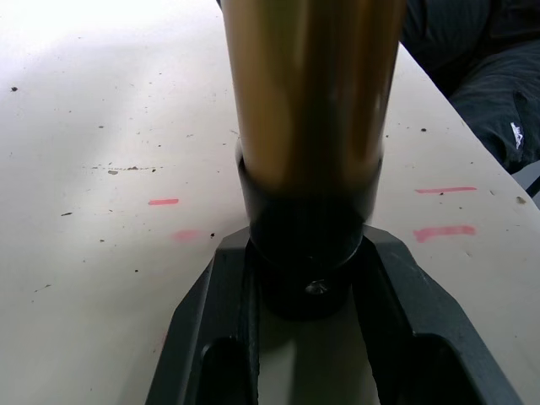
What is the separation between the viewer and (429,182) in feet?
0.409

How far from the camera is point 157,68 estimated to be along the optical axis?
7.72 inches

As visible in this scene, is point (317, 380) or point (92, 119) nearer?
point (317, 380)

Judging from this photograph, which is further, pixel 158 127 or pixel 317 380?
pixel 158 127

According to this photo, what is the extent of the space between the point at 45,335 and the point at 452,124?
174 mm

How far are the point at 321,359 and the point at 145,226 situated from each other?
2.72 inches

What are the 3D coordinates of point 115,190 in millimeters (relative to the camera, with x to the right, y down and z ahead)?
(-58, -4, 124)

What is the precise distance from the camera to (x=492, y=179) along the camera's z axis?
125mm

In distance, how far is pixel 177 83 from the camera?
0.182 metres

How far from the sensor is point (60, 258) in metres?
0.103

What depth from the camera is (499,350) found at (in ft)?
0.267

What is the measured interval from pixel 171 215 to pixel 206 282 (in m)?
0.051

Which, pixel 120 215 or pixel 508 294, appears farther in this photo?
pixel 120 215

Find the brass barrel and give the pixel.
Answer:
[308, 92]

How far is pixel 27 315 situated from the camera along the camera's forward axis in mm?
90

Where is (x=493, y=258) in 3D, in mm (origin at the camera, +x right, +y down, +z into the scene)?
(68, 17, 100)

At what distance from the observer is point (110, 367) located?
79 mm
